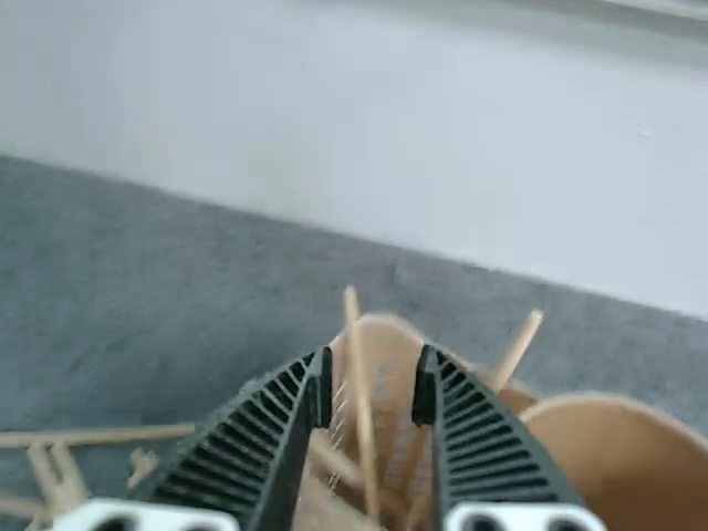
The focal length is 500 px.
Query: Is the spot at pixel (29, 176) less than 30 cm away from where the picture was taken? Reply YES or NO.
Result: NO
Query: Quick sanity check: the spot at pixel (622, 300) more than 30 cm out from the camera? Reply YES or NO.
Result: YES
Query: which of the spot at pixel (440, 179) and the spot at pixel (444, 52) does the camera see from farther away
Result: the spot at pixel (440, 179)
Query: Does the camera see the spot at pixel (243, 322) from a shorter distance than the spot at pixel (474, 246)? Reply YES or NO.
Result: YES
Query: What's the depth to the spot at pixel (627, 97)? (Unit: centimetres)
Result: roughly 34.0 cm
Query: Say how far the spot at pixel (474, 246) is from the spot at pixel (622, 300). (Unit: centimetres)
Result: roughly 14.1 cm
Query: Estimate how far the spot at pixel (440, 179) lies from the spot at pixel (627, 97) in the physical scene. (Unit: centimetres)
Result: roughly 14.5 cm
